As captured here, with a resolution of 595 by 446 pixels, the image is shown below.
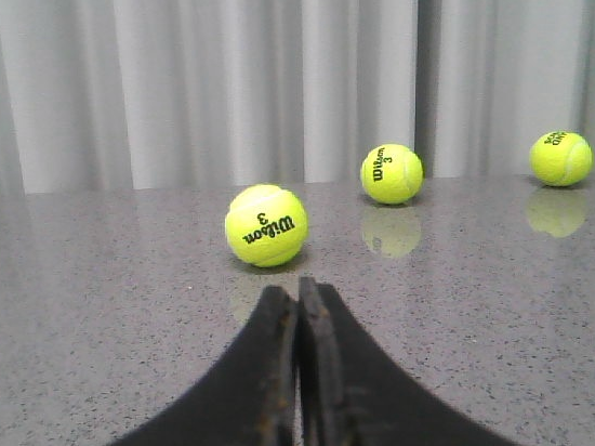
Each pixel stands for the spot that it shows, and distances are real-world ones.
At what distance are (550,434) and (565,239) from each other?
27.5 cm

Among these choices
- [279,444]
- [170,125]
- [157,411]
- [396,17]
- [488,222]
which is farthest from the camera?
[170,125]

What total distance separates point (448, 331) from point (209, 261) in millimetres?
216

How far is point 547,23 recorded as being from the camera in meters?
0.666

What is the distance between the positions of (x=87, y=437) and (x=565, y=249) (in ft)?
1.292

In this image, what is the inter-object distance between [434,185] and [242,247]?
345 millimetres

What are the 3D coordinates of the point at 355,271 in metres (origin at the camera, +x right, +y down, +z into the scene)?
(0.047, 0.039, 0.432)

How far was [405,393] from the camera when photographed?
0.076 meters

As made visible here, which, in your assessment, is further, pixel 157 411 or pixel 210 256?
pixel 210 256

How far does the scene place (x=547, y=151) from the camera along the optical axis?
62.4 cm

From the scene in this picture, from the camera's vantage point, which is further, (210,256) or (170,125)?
(170,125)

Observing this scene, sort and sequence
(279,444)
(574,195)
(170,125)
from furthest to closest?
(170,125)
(574,195)
(279,444)

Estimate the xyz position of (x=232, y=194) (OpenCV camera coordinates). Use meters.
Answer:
(-0.084, -0.037, 0.677)

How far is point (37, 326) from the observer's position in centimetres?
36.8

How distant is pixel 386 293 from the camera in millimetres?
390

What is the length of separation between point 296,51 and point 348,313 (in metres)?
0.629

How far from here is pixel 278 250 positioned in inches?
16.59

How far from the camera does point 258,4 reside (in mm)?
662

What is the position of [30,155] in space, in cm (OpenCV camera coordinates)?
(-34.7, -8.8, 69.1)

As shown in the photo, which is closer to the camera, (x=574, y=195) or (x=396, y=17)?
(x=574, y=195)

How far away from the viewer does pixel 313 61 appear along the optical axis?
0.668 m

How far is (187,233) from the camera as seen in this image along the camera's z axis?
54.0cm

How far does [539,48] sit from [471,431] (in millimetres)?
722
